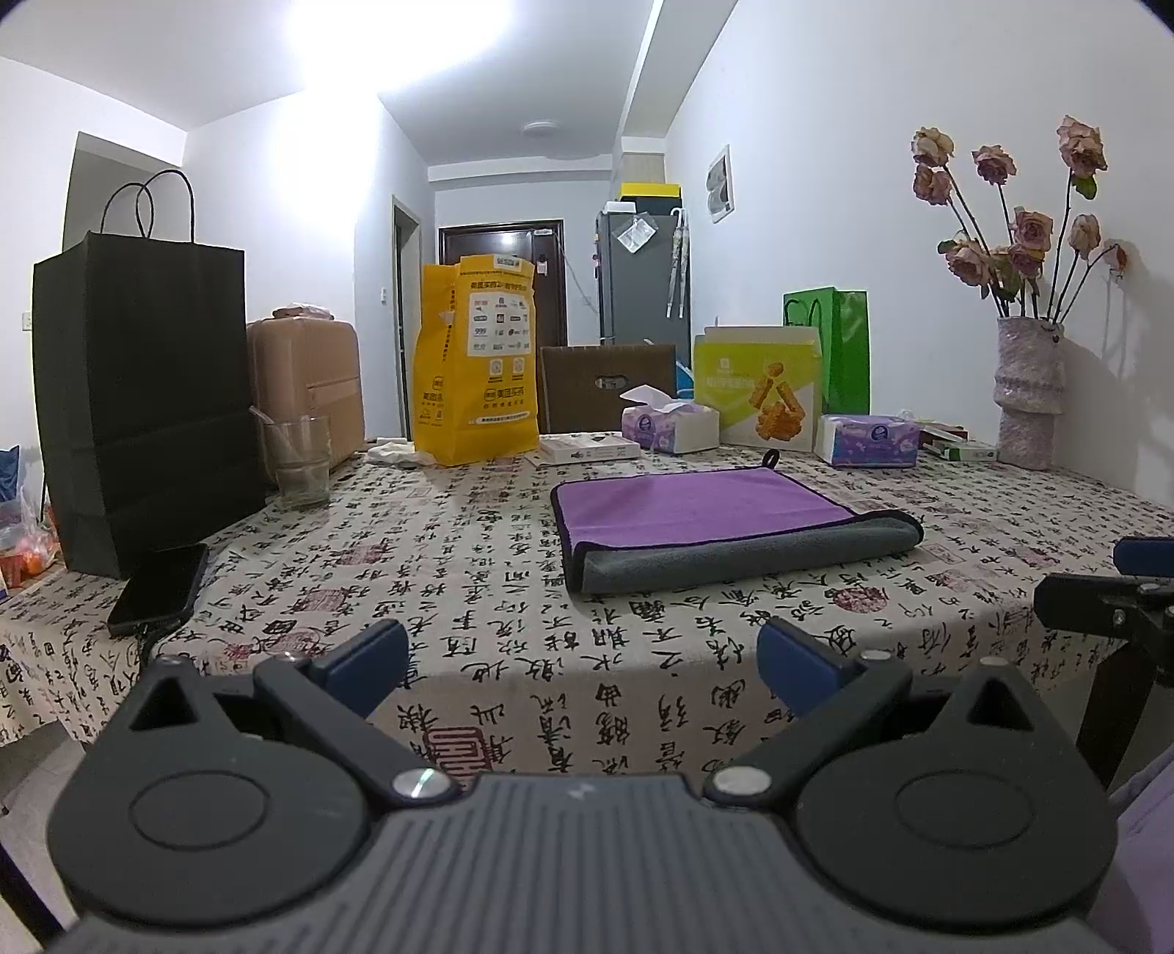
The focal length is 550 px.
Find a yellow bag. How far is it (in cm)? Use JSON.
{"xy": [478, 360], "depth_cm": 74.7}
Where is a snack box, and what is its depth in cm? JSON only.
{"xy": [764, 392], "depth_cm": 81.3}
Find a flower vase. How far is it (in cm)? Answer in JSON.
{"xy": [1026, 398], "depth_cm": 62.0}
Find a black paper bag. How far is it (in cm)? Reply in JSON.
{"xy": [147, 398], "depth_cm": 39.0}
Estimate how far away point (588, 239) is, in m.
4.685
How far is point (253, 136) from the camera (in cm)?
239.2
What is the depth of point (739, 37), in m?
1.747
